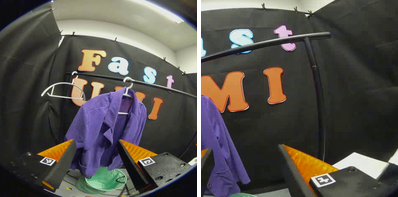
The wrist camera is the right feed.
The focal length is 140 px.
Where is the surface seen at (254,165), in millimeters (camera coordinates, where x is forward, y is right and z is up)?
(1028, -336, -694)

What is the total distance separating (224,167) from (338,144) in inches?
47.62

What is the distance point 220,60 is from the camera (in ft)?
2.683

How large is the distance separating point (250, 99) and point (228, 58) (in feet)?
1.297

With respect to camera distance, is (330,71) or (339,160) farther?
(339,160)

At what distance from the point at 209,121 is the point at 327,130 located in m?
1.180

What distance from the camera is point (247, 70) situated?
926 millimetres

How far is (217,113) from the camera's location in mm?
460

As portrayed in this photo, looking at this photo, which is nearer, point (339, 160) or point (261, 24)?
point (261, 24)

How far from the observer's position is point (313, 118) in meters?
1.265

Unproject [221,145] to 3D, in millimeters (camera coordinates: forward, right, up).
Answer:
(464, -307, -239)

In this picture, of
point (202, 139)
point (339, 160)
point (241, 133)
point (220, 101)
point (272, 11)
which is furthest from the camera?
point (339, 160)

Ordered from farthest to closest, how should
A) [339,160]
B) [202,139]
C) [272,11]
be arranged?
[339,160] > [272,11] > [202,139]

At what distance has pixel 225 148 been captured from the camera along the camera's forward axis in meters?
0.476

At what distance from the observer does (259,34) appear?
0.994 metres

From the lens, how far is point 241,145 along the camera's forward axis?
0.939 metres

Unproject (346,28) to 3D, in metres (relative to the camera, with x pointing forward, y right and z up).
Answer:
(1.059, 0.522, 0.683)

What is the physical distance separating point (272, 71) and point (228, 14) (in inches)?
28.40

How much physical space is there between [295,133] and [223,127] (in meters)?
0.788

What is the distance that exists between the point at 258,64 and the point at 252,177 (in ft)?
3.894

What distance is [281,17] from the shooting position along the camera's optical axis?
1.108 meters

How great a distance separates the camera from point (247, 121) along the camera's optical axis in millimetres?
946
